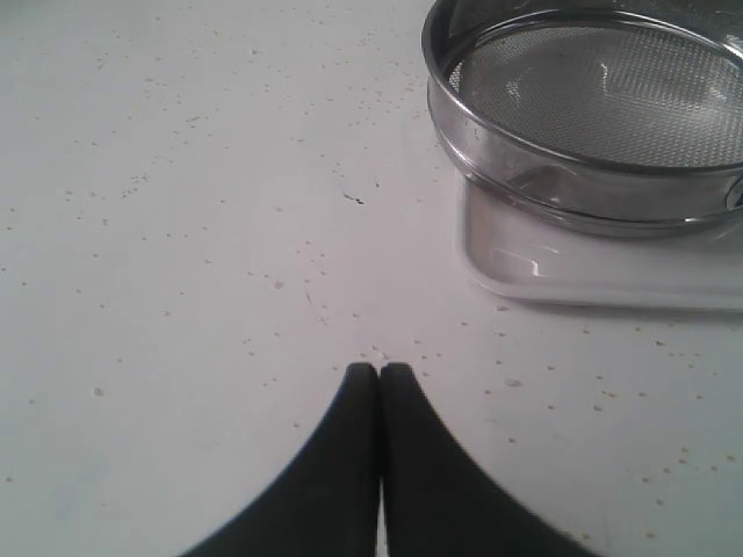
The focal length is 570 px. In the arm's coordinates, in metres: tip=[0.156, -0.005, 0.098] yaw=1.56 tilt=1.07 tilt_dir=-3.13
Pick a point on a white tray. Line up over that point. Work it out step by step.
White tray: at (523, 258)
Spot straight below the gripper: (389, 548)
Error right in the picture: about 0.070 m
Error up in the picture: about 0.128 m
Picture right, in the arm's axes = (cos(yaw), sin(yaw)) = (cos(1.56), sin(1.56)) = (0.011, 1.000)
Picture up, in the arm's axes = (-sin(yaw), cos(yaw)) = (-1.000, 0.011)
Move = error right * picture right + error up * picture up = 0.070 * (0.011, 1.000) + 0.128 * (-1.000, 0.011) = (-0.127, 0.071) m
Target = tip + move = (0.156, -0.005) + (-0.127, 0.071) = (0.029, 0.066) m
Distance to move = sqrt((-0.127)^2 + 0.071^2) = 0.145 m
Lined up before the move (within 0.02 m)? 0.145 >= 0.02, so no
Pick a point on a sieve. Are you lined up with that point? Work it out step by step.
Sieve: at (594, 110)
Spot straight below the gripper: (389, 548)
Error right in the picture: about 0.124 m
Error up in the picture: about 0.221 m
Picture right, in the arm's axes = (cos(yaw), sin(yaw)) = (cos(1.56), sin(1.56)) = (0.011, 1.000)
Picture up, in the arm's axes = (-sin(yaw), cos(yaw)) = (-1.000, 0.011)
Move = error right * picture right + error up * picture up = 0.124 * (0.011, 1.000) + 0.221 * (-1.000, 0.011) = (-0.220, 0.126) m
Target = tip + move = (0.156, -0.005) + (-0.220, 0.126) = (-0.064, 0.121) m
Distance to move = sqrt((-0.220)^2 + 0.126^2) = 0.254 m
Lined up (within 0.02 m)? 0.254 >= 0.02, so no
